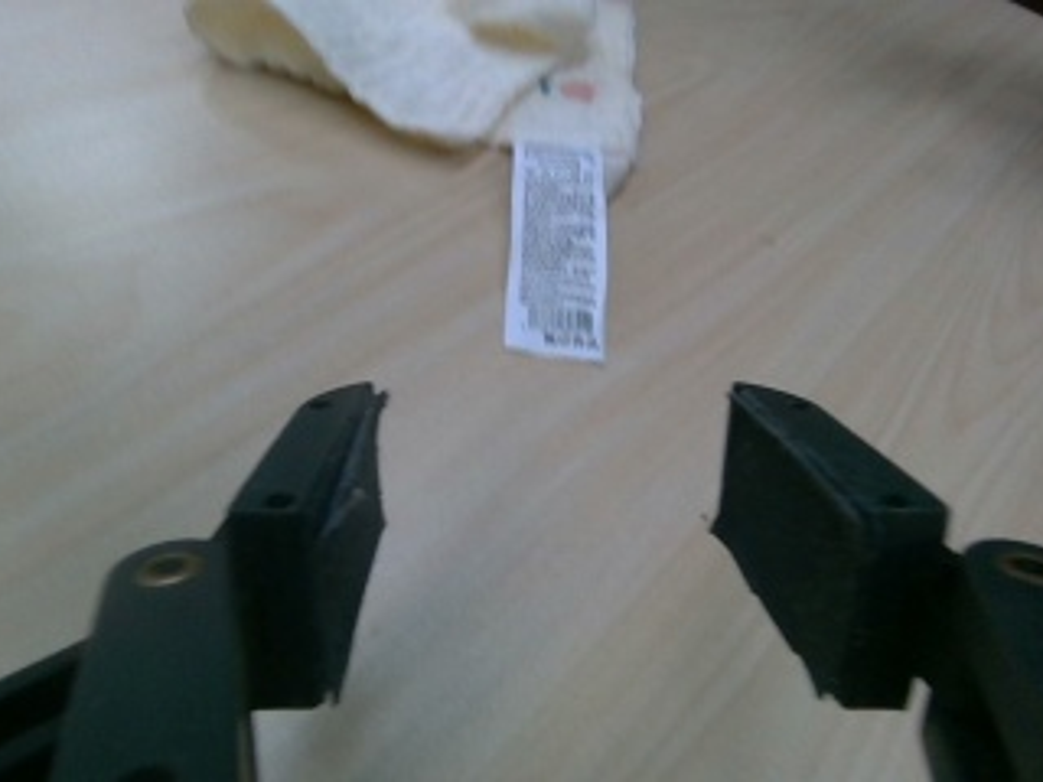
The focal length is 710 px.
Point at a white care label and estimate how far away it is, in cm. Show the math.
Position in the image: (555, 268)
Edges: (510, 252), (604, 252)
Size in the image = 604 - 510 = 94 px
Actual size ≈ 2.8 cm
Distance from the camera = focal length * actual size / size in the image = 710 * 2.8 / 94 = 21.1 cm
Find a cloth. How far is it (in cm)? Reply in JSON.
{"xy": [474, 73], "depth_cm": 25.8}
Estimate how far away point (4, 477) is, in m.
0.142
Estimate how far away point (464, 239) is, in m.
0.213
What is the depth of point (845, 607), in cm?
7.1
